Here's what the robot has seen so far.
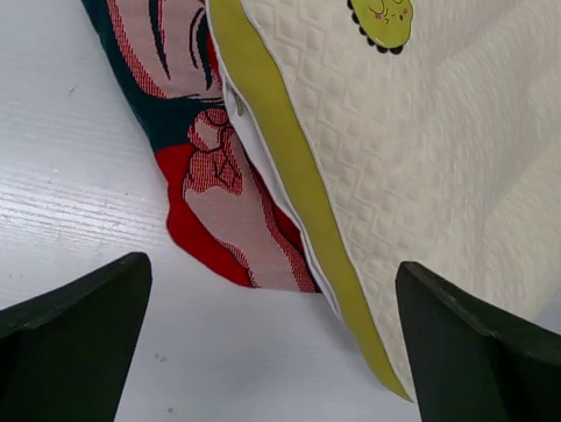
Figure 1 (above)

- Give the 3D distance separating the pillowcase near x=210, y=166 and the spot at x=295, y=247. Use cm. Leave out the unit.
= 9.2
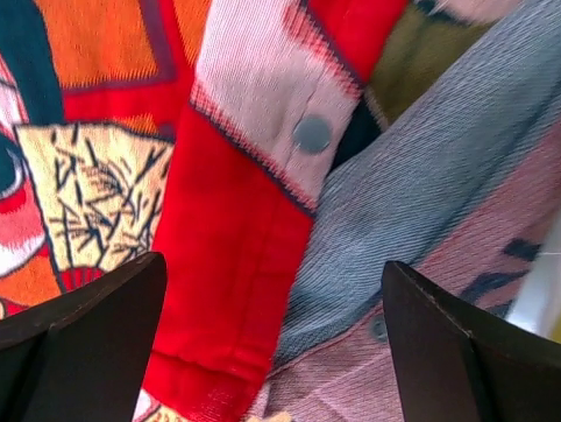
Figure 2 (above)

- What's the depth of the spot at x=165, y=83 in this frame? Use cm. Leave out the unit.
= 18.2
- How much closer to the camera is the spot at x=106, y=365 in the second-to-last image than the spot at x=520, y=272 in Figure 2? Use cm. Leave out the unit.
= 6.3
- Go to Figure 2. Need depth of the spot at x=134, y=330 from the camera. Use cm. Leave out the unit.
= 12.5
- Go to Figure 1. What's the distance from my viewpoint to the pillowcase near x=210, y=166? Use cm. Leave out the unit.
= 34.6
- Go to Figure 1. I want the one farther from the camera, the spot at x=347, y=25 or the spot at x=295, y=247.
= spot at x=295, y=247
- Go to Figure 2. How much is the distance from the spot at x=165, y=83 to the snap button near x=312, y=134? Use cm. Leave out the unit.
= 6.2
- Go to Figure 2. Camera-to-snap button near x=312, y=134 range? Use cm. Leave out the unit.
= 17.4
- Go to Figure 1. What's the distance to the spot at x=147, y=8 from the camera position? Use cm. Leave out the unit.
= 34.1
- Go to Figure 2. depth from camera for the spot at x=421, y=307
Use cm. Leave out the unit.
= 10.4
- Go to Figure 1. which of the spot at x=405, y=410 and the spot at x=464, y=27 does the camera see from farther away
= spot at x=405, y=410
